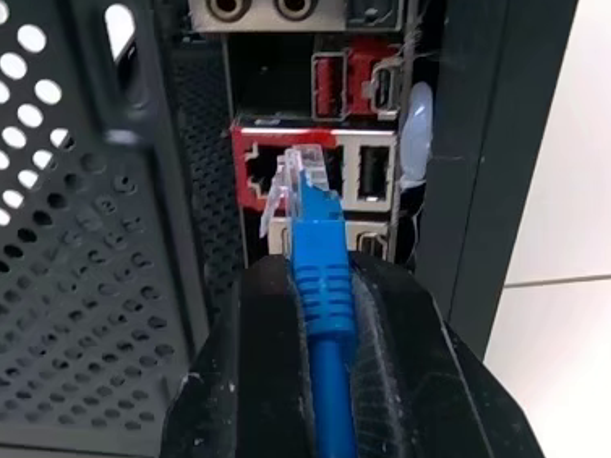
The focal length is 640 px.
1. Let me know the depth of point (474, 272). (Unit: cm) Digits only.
14.4
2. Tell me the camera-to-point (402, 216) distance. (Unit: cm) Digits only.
14.5
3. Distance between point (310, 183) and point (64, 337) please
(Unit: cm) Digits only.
9.4
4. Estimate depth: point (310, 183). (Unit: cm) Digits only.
11.5
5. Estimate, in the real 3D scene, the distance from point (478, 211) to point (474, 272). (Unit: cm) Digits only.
1.7
